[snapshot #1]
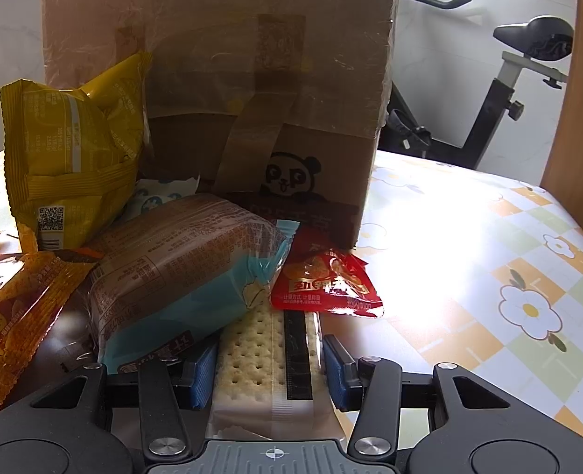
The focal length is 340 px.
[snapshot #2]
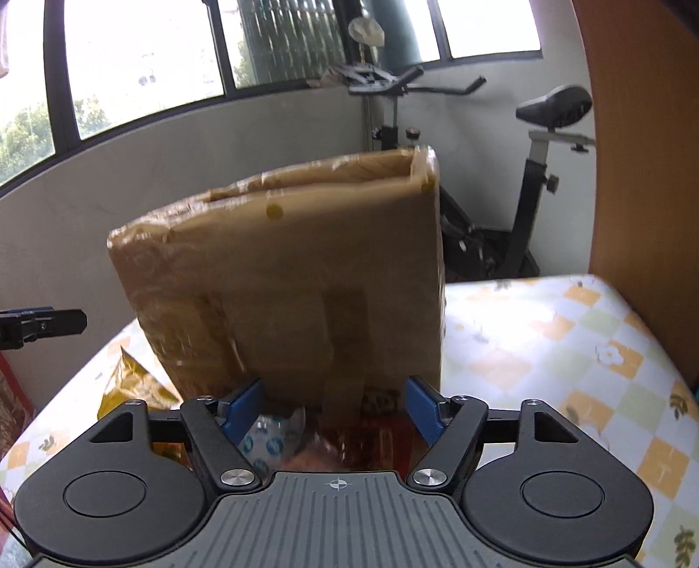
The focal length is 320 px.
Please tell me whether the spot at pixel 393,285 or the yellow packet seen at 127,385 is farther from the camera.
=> yellow packet seen at 127,385
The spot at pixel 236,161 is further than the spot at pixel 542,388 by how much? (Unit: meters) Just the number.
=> 0.882
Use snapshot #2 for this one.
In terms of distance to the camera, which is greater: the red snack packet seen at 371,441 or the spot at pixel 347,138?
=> spot at pixel 347,138
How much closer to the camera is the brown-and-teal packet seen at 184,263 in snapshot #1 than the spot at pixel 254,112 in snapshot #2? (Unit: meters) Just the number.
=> 1.018
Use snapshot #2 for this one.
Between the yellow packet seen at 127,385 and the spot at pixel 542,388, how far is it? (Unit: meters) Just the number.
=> 0.422
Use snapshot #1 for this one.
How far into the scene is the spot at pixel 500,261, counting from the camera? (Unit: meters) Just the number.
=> 0.257
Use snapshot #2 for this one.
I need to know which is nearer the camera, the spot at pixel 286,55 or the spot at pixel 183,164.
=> spot at pixel 183,164
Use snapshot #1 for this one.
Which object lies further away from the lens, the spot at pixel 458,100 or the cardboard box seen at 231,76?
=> spot at pixel 458,100
